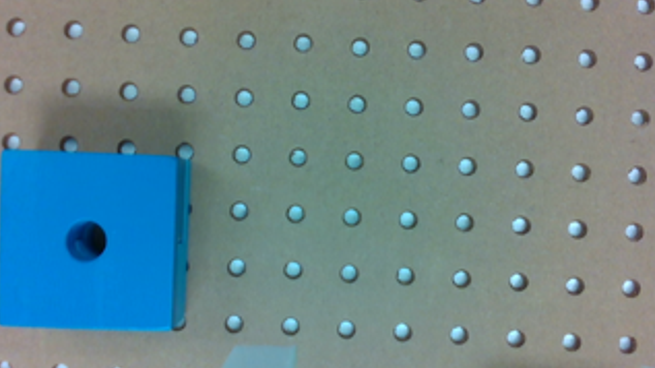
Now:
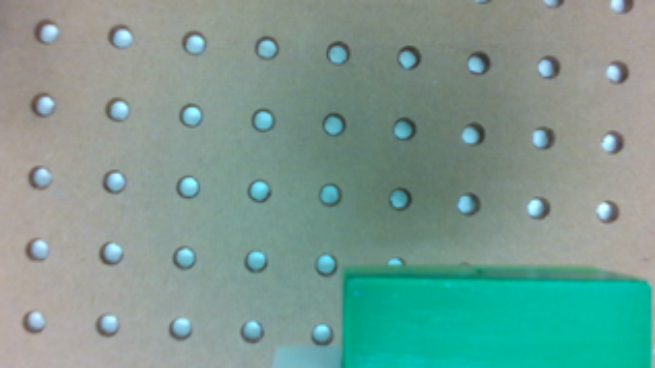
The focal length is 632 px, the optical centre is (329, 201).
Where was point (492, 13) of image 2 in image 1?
[586, 246]
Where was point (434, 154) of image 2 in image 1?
[540, 358]
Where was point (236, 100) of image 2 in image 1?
[381, 317]
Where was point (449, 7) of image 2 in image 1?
[551, 242]
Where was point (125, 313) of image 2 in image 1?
out of view
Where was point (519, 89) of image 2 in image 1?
[608, 306]
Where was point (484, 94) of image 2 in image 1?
[580, 310]
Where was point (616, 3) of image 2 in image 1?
out of view
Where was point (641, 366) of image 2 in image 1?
out of view
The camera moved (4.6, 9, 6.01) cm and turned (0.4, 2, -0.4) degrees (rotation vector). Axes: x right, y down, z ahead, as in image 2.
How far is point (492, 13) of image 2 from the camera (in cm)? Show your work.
Match in image 1: (586, 246)
Lens distortion: small
Without the rotation = (586, 246) rotated by (-0.4, -2, 0.4) degrees = (560, 251)
Parallax in y = 251 - 13 = 238 px
Pixels from centre = 251 - 201 = 50 px
Depth = (focal length * move down - pixels from centre * move ahead) / parallax = (632 * 9 - 50 * 6.01) / 238 = (5688 - 300.5) / 238 = 5387.5 / 238 = 22.6 cm
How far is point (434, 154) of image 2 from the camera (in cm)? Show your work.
Match in image 1: (540, 358)
Lens distortion: small
Without the rotation = (540, 358) rotated by (-0.4, -2, 0.4) degrees = (515, 362)
Parallax in y = 362 - 154 = 208 px
Pixels from centre = 362 - 201 = 161 px
Depth = (focal length * move down - pixels from centre * move ahead) / parallax = (632 * 9 - 161 * 6.01) / 208 = (5688 - 967.61) / 208 = 4720.39 / 208 = 22.7 cm
